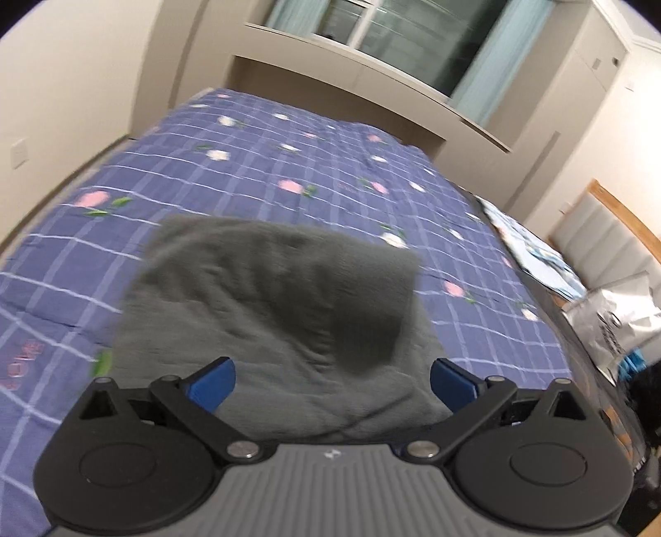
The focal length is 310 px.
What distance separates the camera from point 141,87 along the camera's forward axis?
1242 mm

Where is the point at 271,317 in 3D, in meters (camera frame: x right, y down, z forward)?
(-0.045, 0.023, 0.220)

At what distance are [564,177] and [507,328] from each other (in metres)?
2.11

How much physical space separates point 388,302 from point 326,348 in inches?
2.23

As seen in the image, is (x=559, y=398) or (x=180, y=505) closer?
(x=180, y=505)

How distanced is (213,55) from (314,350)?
5.731 ft

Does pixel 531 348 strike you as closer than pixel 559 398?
No

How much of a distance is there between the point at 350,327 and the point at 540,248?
1279 millimetres

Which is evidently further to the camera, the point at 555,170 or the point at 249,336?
the point at 555,170

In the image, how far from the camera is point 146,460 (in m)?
0.05

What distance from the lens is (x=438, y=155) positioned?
68.77 inches

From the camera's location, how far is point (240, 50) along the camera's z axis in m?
1.23

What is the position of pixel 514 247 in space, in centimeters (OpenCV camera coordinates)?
(69.3, -14.8, 102.1)

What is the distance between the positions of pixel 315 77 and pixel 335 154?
37.72 inches

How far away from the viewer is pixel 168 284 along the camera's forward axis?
213 millimetres

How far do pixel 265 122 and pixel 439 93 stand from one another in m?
1.90

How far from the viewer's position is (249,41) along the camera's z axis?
1.19 meters

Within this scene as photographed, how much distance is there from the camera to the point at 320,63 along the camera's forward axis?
1334 millimetres

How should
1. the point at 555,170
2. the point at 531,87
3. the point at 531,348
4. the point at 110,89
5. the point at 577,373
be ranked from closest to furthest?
1. the point at 531,348
2. the point at 577,373
3. the point at 110,89
4. the point at 531,87
5. the point at 555,170

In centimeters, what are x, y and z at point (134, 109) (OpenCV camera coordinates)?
(-119.9, -106.7, 132.3)

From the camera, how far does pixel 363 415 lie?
0.668ft

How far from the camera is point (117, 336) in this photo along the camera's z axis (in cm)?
20.4

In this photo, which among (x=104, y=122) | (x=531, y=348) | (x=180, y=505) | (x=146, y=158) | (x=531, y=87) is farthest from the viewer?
(x=531, y=87)
